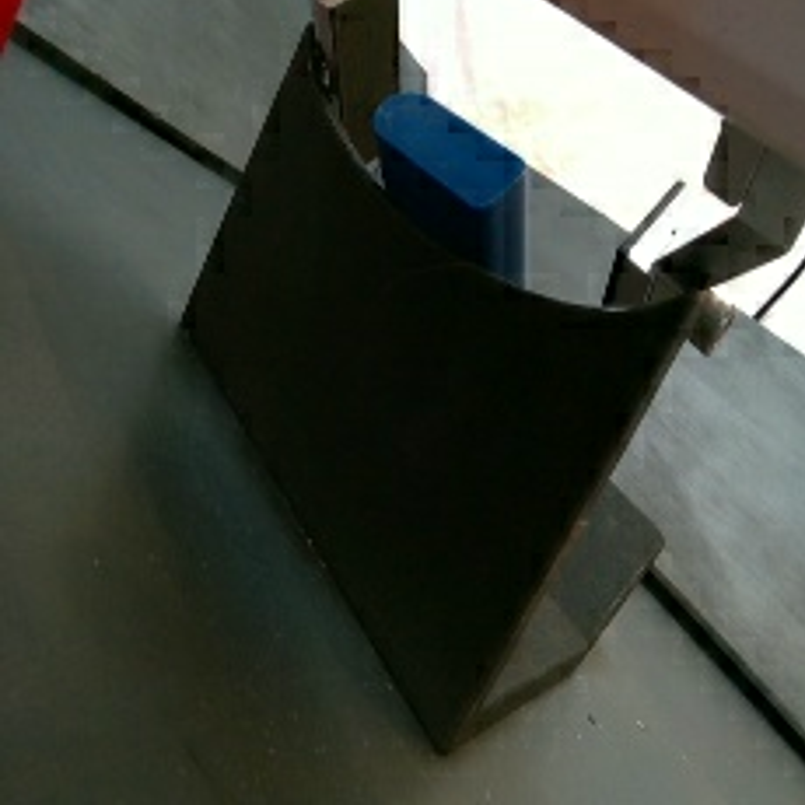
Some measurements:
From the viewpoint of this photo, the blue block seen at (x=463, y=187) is 4.4in away.
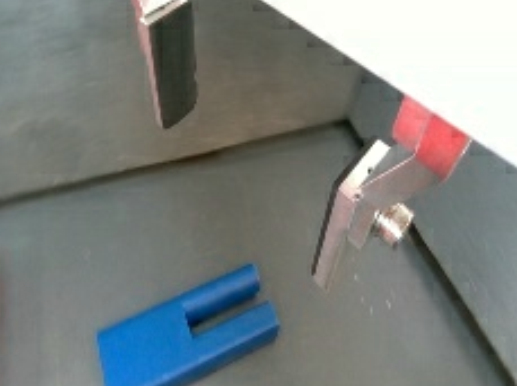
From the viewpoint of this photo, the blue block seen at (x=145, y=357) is 7.6in away.
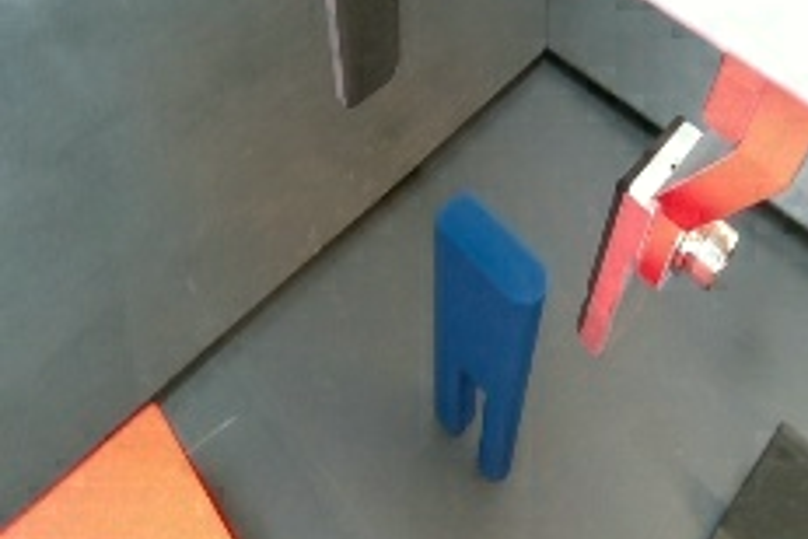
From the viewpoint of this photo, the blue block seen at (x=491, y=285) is 6.6in away.
